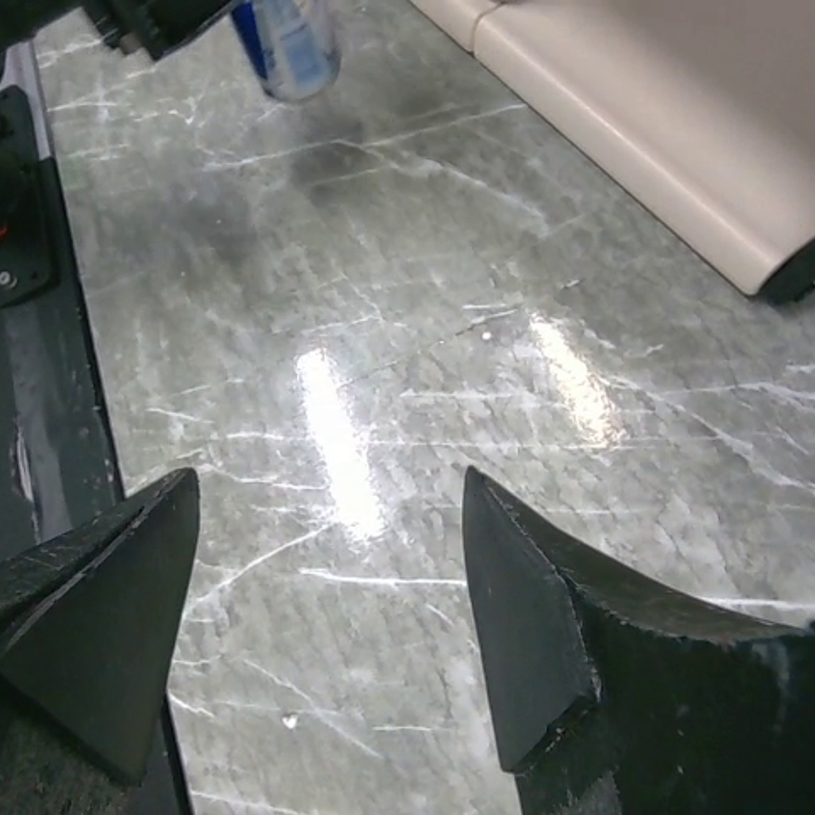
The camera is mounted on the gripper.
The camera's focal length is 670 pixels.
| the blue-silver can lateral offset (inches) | 1.2 left |
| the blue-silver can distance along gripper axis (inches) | 11.5 |
